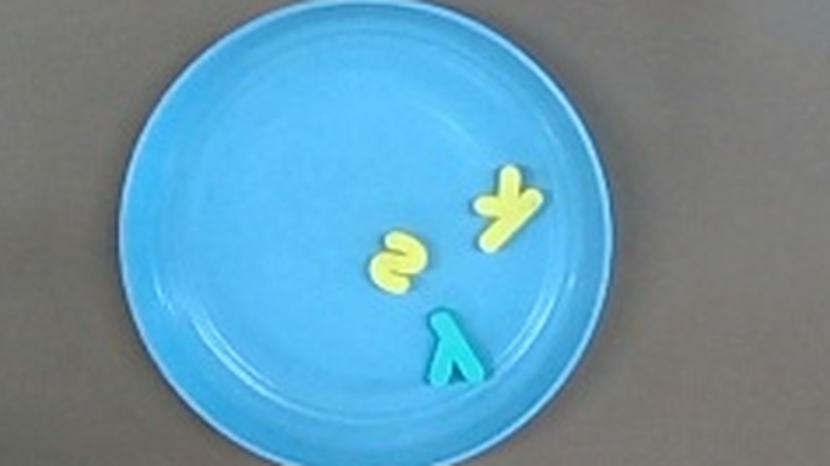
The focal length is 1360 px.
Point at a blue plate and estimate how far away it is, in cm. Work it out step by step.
Location: (344, 124)
Opposite edges: (120, 238), (611, 238)
Apparent size = 611 − 120 = 491 px
Real size ≈ 19.9 cm
Depth = focal length × real size / apparent size = 1360 × 19.9 / 491 = 55.1 cm
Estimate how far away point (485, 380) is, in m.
0.57
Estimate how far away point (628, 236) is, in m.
0.57
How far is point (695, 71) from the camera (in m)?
0.56
